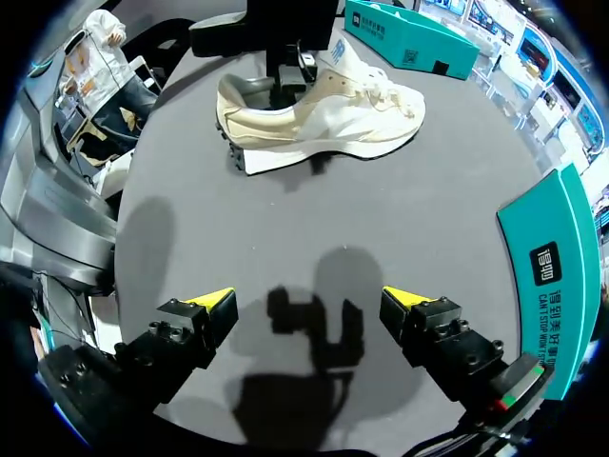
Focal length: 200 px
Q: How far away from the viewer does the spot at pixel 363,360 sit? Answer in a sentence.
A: I'd say 16.6 cm.
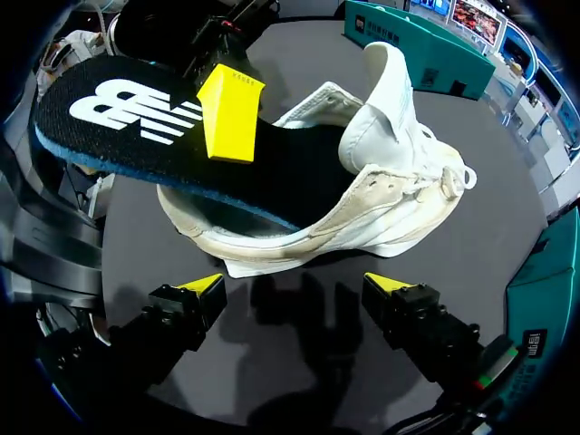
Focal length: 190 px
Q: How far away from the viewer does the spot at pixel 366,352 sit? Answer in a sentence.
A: I'd say 13.9 cm.
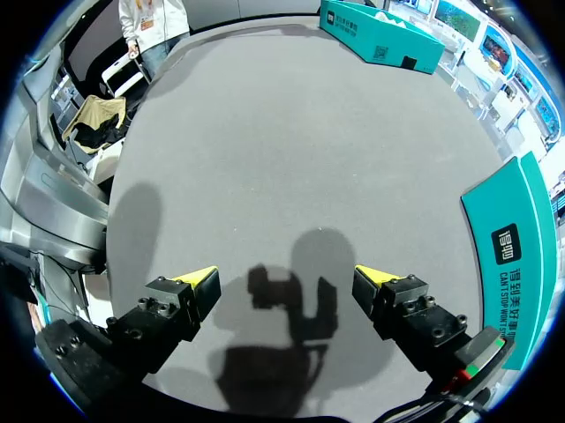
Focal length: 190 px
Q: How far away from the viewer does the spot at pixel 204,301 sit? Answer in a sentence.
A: I'd say 8.2 cm.
